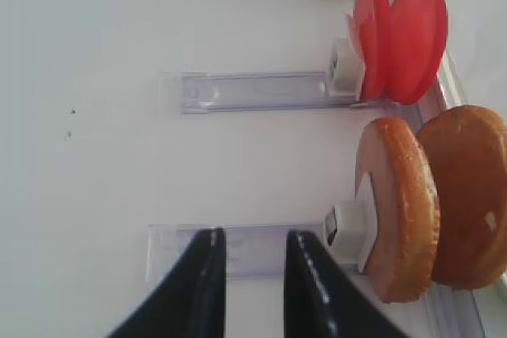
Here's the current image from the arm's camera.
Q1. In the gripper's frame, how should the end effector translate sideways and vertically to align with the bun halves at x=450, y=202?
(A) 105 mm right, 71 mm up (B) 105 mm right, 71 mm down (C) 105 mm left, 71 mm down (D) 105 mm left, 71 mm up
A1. (B) 105 mm right, 71 mm down

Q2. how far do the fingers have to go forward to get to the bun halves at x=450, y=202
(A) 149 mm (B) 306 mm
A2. (A) 149 mm

